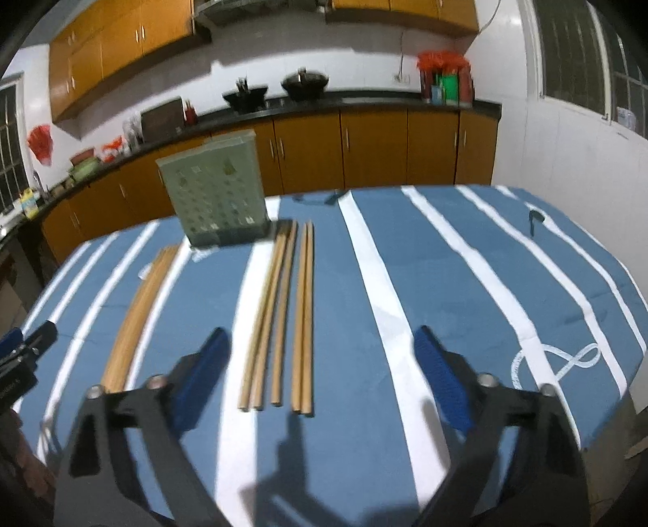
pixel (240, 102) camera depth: 127.0 cm.
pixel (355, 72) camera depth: 148.3 cm.
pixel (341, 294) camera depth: 24.6 cm.
